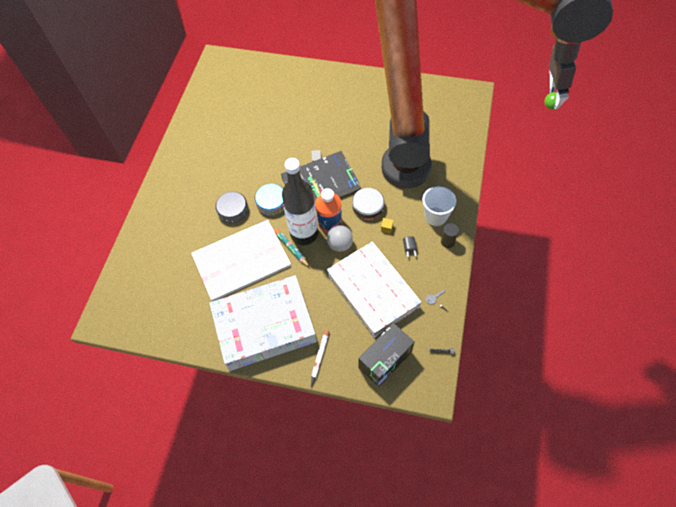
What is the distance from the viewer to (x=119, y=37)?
2457 mm

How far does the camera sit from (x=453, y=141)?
5.327ft

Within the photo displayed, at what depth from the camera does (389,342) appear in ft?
4.154

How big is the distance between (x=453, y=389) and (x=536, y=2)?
0.820 meters

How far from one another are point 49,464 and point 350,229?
4.797 ft

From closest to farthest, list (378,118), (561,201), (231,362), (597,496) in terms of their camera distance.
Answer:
(231,362)
(378,118)
(597,496)
(561,201)

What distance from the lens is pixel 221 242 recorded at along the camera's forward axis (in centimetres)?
147.8

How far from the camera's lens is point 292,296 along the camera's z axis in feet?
4.435

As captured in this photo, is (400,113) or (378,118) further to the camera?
(378,118)

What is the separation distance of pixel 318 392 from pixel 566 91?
0.866 meters

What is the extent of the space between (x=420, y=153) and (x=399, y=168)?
11.1cm

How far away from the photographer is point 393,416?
6.817ft

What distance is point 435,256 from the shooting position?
4.762ft

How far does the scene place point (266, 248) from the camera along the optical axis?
1.465 metres

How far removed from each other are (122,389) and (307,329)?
3.893 feet

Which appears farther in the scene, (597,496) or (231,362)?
(597,496)

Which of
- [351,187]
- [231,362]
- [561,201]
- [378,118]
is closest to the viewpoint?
[231,362]

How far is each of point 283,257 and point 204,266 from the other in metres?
0.205

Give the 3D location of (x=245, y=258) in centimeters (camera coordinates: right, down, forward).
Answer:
(-23.8, 1.4, 145.3)

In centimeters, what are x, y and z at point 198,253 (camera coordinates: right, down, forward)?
(-36.1, 0.1, 146.5)

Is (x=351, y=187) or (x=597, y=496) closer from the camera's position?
(x=351, y=187)

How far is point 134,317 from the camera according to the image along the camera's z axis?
140.2 centimetres

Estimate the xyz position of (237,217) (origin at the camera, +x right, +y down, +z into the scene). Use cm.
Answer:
(-26.6, -9.5, 149.8)
